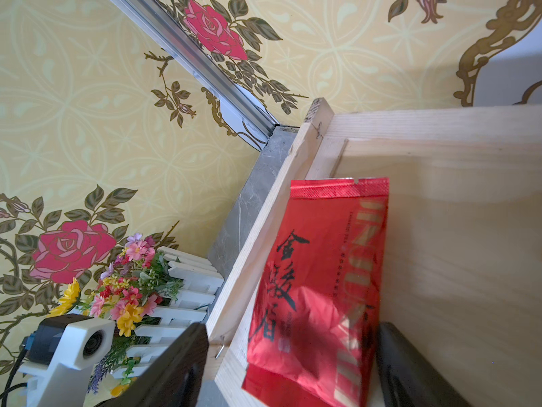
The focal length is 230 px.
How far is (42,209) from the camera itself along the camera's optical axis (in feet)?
1.428

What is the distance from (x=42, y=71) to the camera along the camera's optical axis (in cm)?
39.1

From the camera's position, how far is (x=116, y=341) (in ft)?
1.326

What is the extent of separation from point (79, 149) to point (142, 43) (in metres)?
0.220

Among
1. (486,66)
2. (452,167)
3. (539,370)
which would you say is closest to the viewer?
(539,370)

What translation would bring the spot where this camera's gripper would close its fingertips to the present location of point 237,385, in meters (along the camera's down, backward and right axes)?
(0.042, -0.033, -0.026)

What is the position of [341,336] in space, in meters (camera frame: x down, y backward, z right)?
(0.045, -0.081, 0.026)

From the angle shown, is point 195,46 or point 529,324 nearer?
point 529,324

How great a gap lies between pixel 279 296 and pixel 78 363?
20.6 cm

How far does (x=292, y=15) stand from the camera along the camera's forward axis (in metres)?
0.289

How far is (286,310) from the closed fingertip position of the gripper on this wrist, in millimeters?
9

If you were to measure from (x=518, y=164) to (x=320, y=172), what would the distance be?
9.4cm

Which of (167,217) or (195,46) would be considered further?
(167,217)

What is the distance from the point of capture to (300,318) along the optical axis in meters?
0.092

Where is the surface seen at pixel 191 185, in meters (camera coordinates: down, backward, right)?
(-0.043, -0.584, -0.195)

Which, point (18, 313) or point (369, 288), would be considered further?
point (18, 313)

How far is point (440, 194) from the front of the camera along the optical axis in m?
0.101

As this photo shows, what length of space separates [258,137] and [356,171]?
548 millimetres

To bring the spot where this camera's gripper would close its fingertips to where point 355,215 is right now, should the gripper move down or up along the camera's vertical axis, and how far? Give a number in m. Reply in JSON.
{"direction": "up", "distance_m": 0.046}

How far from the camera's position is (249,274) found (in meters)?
0.147

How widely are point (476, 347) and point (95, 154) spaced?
572mm

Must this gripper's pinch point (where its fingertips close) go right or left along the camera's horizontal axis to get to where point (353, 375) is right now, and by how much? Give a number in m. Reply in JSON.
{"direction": "right", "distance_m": 0.020}

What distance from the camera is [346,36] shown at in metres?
0.270

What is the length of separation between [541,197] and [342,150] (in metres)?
0.092

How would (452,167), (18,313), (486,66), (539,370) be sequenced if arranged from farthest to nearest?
(18,313) → (486,66) → (452,167) → (539,370)

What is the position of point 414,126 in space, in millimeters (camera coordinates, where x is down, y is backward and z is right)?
(-40, -120, 79)

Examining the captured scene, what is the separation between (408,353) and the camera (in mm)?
70
